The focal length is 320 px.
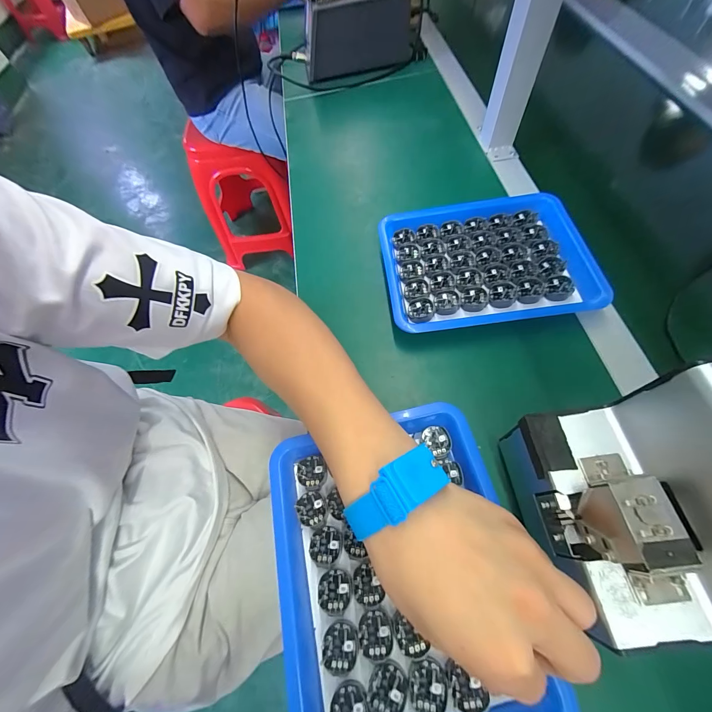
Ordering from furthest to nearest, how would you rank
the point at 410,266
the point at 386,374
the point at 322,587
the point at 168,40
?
the point at 168,40, the point at 410,266, the point at 386,374, the point at 322,587

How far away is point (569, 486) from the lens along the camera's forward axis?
0.641 feet

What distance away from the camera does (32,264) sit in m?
0.18

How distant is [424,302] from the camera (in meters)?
0.35

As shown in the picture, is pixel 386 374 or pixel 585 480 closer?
pixel 585 480

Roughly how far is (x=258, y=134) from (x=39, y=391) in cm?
100.9

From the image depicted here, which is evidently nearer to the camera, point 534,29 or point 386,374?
point 386,374

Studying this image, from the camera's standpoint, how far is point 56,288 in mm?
190

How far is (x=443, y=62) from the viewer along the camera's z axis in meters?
0.66

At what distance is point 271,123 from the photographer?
0.93 m

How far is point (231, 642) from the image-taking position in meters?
0.30

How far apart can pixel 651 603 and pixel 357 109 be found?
723mm

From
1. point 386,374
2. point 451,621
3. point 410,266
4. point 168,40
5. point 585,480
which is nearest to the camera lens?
point 451,621

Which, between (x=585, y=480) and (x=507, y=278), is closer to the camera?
(x=585, y=480)

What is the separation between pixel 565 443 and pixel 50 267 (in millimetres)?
332

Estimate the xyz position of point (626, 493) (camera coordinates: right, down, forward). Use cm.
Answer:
(14.6, 7.4, 17.3)

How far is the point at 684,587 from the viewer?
0.543ft

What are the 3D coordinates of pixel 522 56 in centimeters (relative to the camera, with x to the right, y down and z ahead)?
(21.3, -38.4, 41.1)

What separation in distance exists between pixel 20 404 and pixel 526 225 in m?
0.50

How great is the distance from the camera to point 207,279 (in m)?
0.26

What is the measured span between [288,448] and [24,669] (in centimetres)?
20.8

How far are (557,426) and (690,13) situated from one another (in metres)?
1.17

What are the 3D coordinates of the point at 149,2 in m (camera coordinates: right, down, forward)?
(-0.480, -0.823, 0.746)
